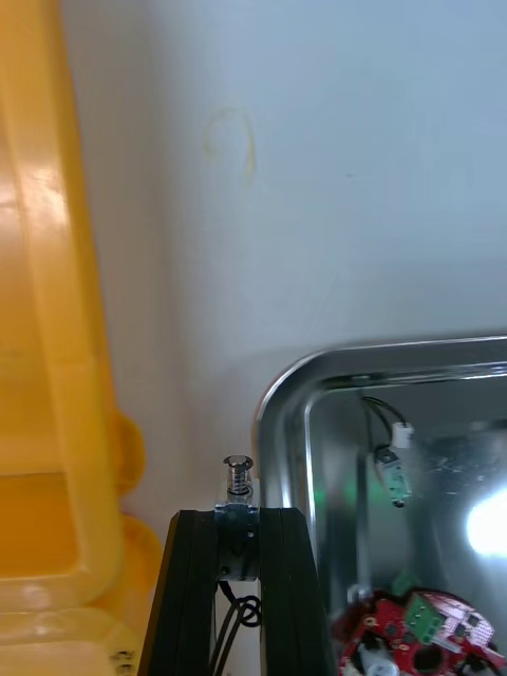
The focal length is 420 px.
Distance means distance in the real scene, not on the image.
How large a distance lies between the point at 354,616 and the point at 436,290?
18.4cm

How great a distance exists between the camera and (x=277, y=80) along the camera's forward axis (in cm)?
18.0

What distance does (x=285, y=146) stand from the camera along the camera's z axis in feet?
0.608

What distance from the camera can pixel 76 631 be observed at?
0.153 m

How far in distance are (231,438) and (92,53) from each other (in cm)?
18.9

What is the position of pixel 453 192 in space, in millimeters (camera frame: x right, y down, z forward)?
(97, -62, 189)

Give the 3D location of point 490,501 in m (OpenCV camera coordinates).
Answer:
(0.131, 0.092, 0.218)

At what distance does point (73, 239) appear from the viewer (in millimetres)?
126

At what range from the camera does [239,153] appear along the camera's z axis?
0.610 feet

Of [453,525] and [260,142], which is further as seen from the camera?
[453,525]

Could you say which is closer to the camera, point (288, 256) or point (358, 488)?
point (288, 256)

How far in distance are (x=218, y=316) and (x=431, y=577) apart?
18.6cm

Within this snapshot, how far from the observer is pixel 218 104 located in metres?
0.182

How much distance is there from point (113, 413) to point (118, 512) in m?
0.066

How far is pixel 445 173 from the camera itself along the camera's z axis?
0.616ft

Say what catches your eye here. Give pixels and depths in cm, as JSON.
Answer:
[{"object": "tray", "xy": [277, 417], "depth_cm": 17.7}]

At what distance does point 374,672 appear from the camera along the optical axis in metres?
0.208
